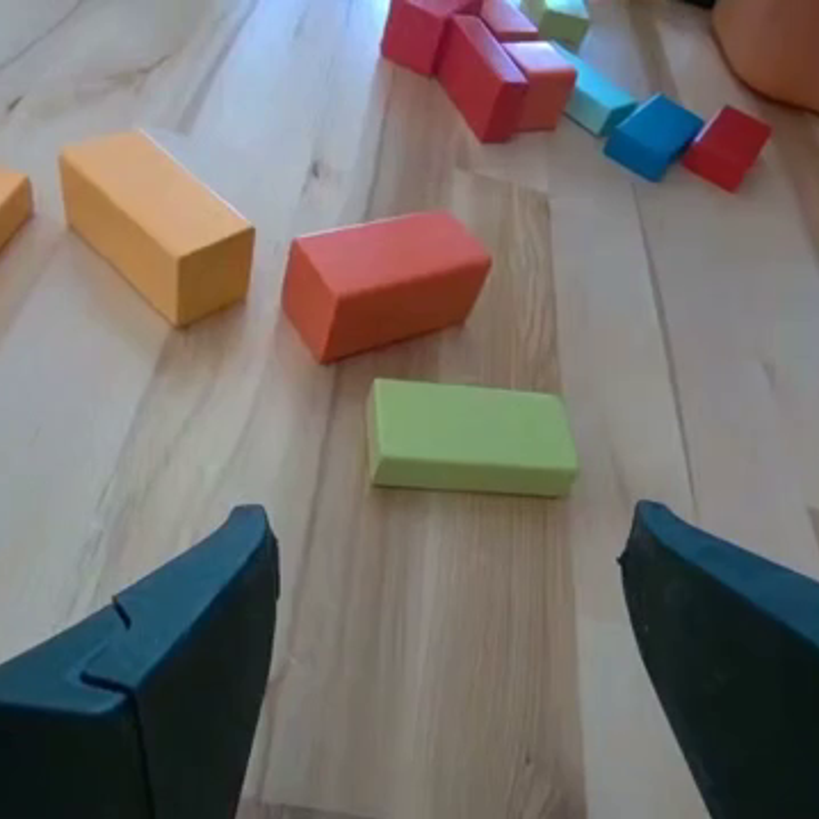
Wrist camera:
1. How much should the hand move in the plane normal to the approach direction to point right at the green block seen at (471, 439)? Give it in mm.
right: 15 millimetres, then down: 23 millimetres
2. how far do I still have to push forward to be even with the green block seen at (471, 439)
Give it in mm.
approx. 102 millimetres
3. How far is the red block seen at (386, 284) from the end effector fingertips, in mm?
approx. 130 millimetres
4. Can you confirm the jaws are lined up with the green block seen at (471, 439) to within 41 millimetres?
yep
